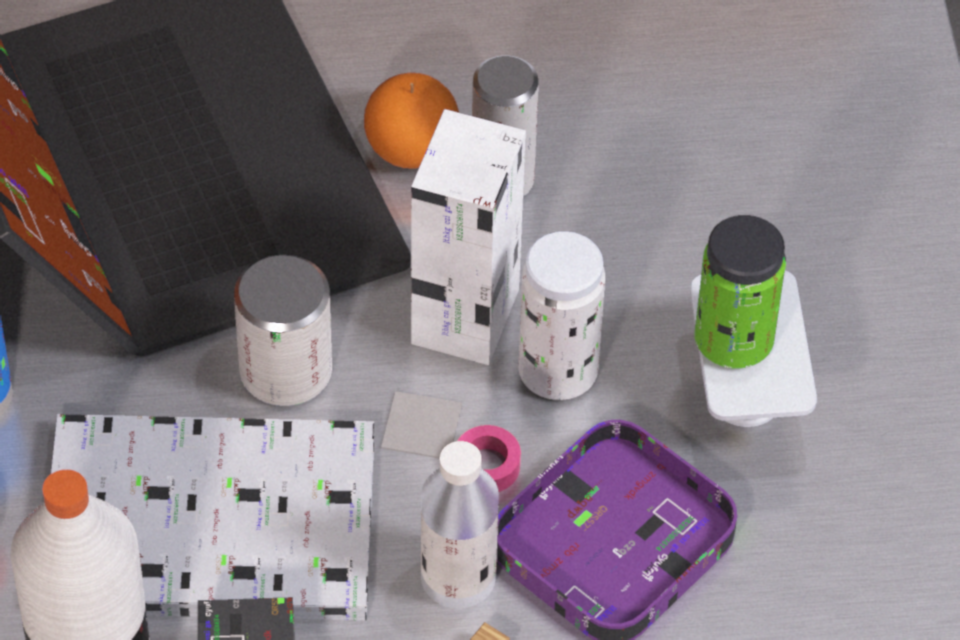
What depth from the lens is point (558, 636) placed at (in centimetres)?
262.0

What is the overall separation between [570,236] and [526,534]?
9.19 inches

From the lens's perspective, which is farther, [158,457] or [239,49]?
[239,49]

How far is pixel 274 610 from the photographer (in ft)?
8.33

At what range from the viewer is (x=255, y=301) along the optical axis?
2.66 m

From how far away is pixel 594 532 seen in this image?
2.67m

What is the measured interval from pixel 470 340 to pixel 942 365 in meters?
0.38

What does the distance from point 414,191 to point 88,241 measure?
0.33 m

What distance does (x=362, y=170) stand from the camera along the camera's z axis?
9.401ft

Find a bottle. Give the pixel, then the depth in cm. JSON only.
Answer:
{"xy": [459, 529], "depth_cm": 254.2}

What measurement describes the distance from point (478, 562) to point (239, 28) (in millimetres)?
603

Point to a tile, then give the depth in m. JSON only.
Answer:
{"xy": [421, 424], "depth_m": 2.729}

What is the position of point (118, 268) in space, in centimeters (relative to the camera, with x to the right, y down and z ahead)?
(-29.4, -4.2, 280.2)

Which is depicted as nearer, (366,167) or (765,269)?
(765,269)

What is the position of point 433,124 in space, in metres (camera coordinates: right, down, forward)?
(-0.038, -0.161, 2.831)

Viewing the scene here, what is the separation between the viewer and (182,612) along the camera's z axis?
262.1 centimetres

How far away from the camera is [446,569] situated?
2590mm

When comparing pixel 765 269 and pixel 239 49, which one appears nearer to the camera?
pixel 765 269

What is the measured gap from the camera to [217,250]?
281.3 centimetres
